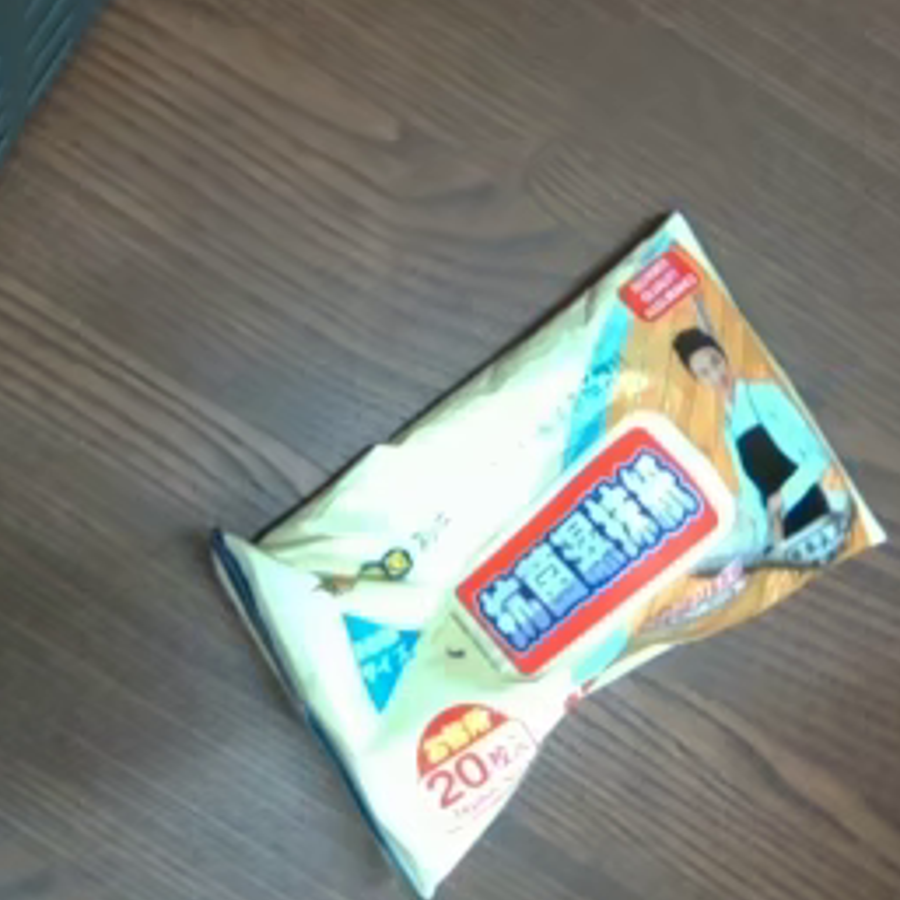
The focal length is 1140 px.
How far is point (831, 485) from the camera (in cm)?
39.2
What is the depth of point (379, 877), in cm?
38.7
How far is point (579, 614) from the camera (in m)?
0.36
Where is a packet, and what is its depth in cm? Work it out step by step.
Position in the image: (611, 502)
Opposite edges: (313, 724), (790, 391)
Size in the image = √((790 - 313)² + (724 - 391)²) = 582 px
Physical size ≈ 19.7 cm
Depth = focal length · physical size / size in the image = 1140 · 19.7 / 582 = 38.6 cm
